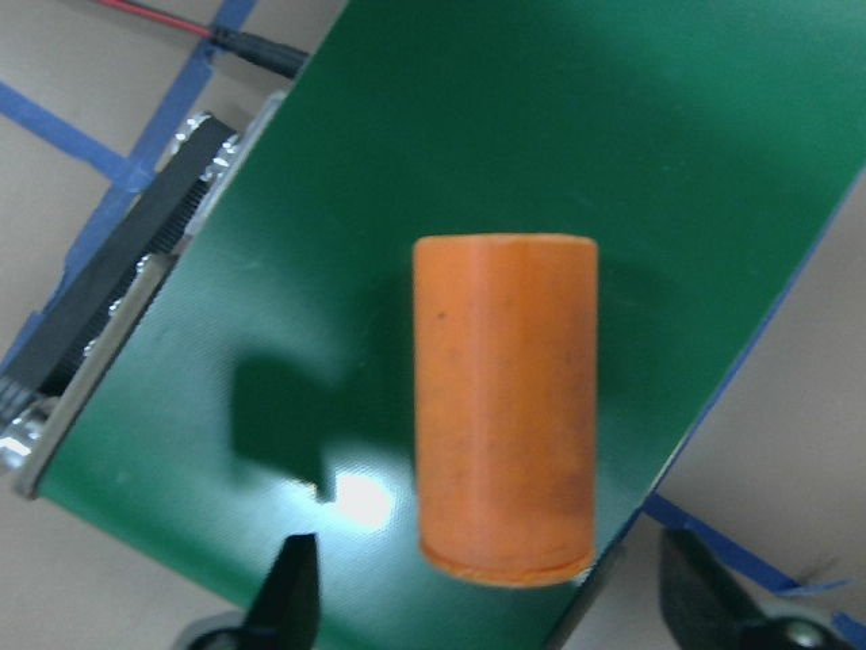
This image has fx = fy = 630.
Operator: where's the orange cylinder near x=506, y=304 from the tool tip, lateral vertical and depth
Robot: right by 0.4 centimetres, up by 6.4 centimetres and back by 0.8 centimetres
